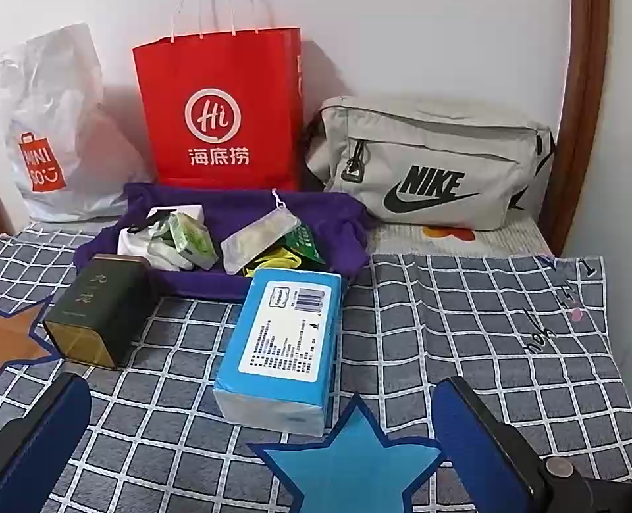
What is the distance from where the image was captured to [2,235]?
537 mm

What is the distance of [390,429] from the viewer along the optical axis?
32.7cm

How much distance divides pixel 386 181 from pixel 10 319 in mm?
550

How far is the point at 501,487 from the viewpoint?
0.073 meters

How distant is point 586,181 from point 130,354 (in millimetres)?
769

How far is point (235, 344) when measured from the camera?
33.9 centimetres

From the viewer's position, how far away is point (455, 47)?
0.579 meters

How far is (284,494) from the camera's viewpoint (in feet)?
0.911

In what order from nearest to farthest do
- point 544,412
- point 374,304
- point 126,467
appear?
point 126,467
point 544,412
point 374,304

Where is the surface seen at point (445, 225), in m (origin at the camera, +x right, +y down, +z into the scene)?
(0.198, -0.047, 0.596)

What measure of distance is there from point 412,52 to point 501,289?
394 millimetres

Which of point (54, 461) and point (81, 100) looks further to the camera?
point (81, 100)

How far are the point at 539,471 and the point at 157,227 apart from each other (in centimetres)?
51.2

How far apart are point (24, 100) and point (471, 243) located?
0.694m

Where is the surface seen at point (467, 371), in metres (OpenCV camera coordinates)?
(0.152, 0.112, 0.371)

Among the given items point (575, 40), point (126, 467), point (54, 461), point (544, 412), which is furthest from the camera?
point (575, 40)

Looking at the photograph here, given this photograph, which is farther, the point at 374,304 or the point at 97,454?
the point at 374,304

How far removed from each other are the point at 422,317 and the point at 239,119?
0.364m

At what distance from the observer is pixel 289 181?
606 mm

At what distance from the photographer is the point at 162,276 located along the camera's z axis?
44.5 cm

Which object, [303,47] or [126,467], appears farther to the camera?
[303,47]

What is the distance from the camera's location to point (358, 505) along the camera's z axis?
269mm

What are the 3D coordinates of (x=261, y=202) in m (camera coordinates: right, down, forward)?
(-0.082, -0.081, 0.606)
